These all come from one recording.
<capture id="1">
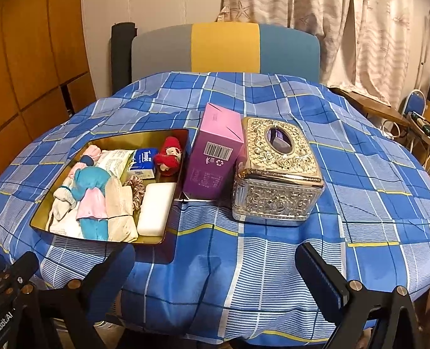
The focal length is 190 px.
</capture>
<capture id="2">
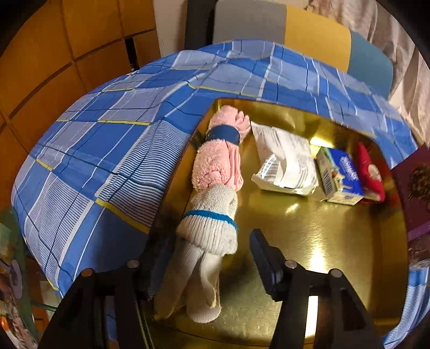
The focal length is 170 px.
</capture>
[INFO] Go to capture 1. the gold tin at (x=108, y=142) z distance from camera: 427 millimetres.
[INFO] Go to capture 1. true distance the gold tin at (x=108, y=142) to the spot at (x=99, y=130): 191 millimetres.
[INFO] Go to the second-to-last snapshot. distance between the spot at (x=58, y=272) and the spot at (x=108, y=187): 174 millimetres.
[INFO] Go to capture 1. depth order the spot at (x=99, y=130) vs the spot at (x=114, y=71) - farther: The spot at (x=114, y=71).
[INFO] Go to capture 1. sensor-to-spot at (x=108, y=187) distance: 276 millimetres.
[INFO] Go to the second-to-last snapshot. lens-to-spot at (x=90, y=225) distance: 235 millimetres.
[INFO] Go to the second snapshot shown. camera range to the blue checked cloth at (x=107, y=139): 250 millimetres.
